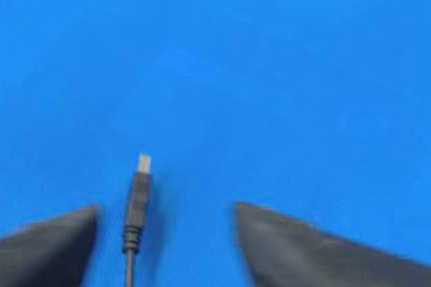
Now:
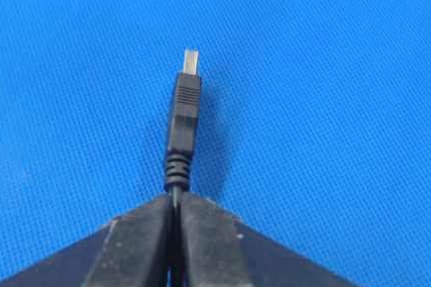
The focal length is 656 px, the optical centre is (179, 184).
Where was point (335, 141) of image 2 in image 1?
hidden
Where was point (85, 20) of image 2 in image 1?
[73, 123]
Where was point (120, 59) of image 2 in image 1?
[97, 155]
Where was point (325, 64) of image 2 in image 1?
[245, 176]
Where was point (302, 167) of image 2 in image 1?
[219, 248]
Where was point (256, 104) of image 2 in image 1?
[192, 200]
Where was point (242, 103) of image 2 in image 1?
[182, 198]
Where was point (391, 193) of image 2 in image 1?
hidden
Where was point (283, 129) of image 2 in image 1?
[209, 220]
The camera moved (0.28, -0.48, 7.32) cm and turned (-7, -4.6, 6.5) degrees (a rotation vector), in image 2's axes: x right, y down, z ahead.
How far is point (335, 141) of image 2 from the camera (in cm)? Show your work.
Same point in image 1: hidden, so can't triangulate
Depth by eye: about 19.5 cm
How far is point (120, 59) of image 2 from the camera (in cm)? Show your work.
Same point in image 1: (97, 155)
Lens distortion: small
Without the rotation = (97, 155) rotated by (7, 4.6, -6.5) degrees = (142, 81)
Shift in x = 142 - 120 = 22 px
Pixels from centre = 142 - 179 = -37 px
Depth = (focal length * move right - pixels from centre * move ahead) / shift = (656 * 0.28 - (-37) * 7.32) / 22 = (183.68 - (-270.84)) / 22 = 454.52 / 22 = 20.7 cm
